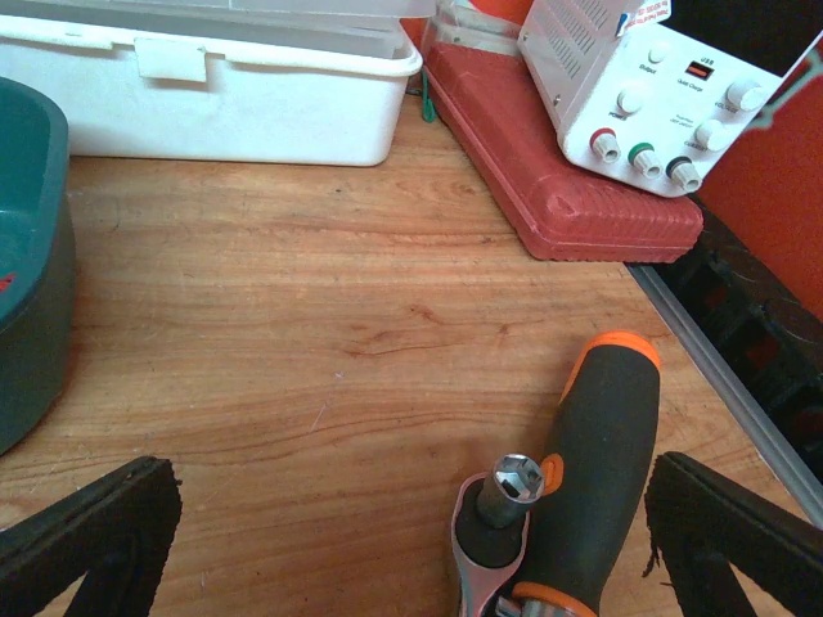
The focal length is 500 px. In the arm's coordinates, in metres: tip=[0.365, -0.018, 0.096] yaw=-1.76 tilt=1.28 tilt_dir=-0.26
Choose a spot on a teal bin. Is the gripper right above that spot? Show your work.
Teal bin: pixel (27, 279)
Where the gripper would land: (356, 605)
Error right in the picture ≈ -0.104 m
Error up in the picture ≈ 0.056 m
Picture right, in the arm's axes = (cos(yaw), sin(yaw)) = (cos(-1.76), sin(-1.76)) = (-0.188, -0.982)
Picture up, in the arm's axes = (-sin(yaw), cos(yaw)) = (0.982, -0.188)
Move = error right * picture right + error up * picture up = -0.104 * (-0.188, -0.982) + 0.056 * (0.982, -0.188) = (0.075, 0.092) m
New position = tip + move = (0.365, -0.018) + (0.075, 0.092) = (0.440, 0.074) m
Distance to move = sqrt(0.075^2 + 0.092^2) = 0.119 m
Lined up (within 0.02 m)? 0.119 >= 0.02, so no
